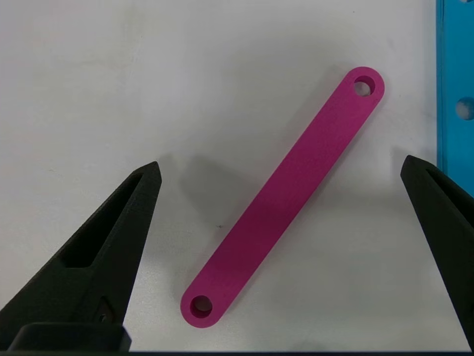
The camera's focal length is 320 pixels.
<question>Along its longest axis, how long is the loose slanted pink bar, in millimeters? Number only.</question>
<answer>128</answer>
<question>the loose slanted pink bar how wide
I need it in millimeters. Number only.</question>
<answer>18</answer>
